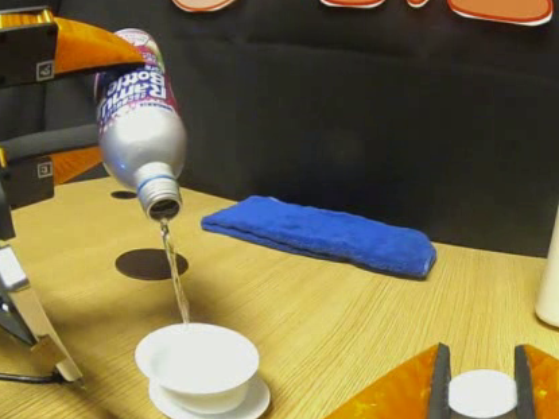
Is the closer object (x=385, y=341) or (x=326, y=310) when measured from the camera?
(x=385, y=341)

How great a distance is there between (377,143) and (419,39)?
0.195 m

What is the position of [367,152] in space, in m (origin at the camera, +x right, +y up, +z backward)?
(0.140, 0.103, -0.676)

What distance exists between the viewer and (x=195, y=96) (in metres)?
0.859

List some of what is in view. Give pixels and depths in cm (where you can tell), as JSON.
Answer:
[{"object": "blue cloth", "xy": [319, 235], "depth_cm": 64.3}, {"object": "dark round coaster", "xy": [150, 264], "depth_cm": 56.6}, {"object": "water bottle", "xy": [139, 124]}, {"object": "teacup lid", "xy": [482, 395]}, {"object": "table", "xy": [365, 326], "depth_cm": 43.7}]

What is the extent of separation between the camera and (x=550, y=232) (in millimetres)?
552

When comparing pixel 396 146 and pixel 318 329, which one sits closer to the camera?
pixel 318 329

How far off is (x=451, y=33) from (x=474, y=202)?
0.969 ft

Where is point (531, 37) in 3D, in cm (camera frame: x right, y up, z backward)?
(32.2, 26.8, -46.1)

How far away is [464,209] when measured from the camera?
617mm

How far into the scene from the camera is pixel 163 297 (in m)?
0.485

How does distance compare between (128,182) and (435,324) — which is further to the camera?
(435,324)

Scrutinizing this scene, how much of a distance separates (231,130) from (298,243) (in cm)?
31.5

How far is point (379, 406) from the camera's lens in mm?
113

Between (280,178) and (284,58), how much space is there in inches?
9.42

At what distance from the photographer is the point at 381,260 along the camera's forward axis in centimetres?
58.0

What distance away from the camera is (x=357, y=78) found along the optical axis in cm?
64.0

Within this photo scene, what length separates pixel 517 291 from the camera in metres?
0.487
